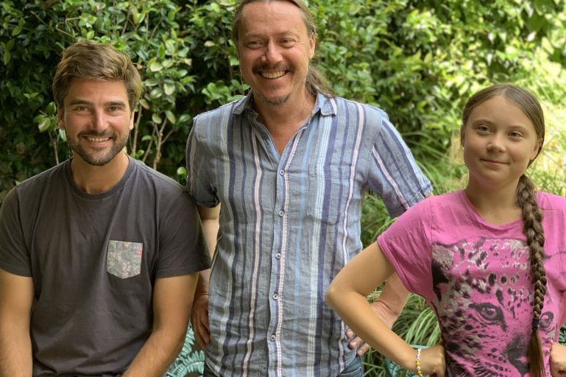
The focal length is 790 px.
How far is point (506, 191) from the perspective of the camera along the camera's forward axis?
6.46 ft

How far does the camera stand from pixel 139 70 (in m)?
4.19

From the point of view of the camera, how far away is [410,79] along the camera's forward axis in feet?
17.5

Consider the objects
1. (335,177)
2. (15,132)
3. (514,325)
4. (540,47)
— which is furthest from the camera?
(540,47)

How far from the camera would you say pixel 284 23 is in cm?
228

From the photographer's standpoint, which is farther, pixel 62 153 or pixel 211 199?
pixel 62 153

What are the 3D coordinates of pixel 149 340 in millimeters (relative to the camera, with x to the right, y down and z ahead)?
(-417, 475, 2485)

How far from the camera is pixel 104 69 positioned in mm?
2452

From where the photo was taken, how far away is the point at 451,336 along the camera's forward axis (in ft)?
6.48

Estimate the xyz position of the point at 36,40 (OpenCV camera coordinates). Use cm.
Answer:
(-137, -82, 439)

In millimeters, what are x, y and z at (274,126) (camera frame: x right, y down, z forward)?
(-24, -185, 2350)

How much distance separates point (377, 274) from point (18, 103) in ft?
10.3

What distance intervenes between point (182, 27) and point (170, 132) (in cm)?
65

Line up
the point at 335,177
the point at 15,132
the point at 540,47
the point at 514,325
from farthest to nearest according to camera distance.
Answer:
the point at 540,47 → the point at 15,132 → the point at 335,177 → the point at 514,325

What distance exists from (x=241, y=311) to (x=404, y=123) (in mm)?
3540

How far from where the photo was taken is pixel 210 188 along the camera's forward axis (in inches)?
100

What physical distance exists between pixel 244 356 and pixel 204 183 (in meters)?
0.59

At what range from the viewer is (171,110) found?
4.37m

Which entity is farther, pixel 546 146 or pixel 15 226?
pixel 546 146

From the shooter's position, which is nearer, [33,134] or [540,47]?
[33,134]

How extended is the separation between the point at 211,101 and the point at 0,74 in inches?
50.3

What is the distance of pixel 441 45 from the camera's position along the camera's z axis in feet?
18.8

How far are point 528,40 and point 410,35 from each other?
46.4 inches
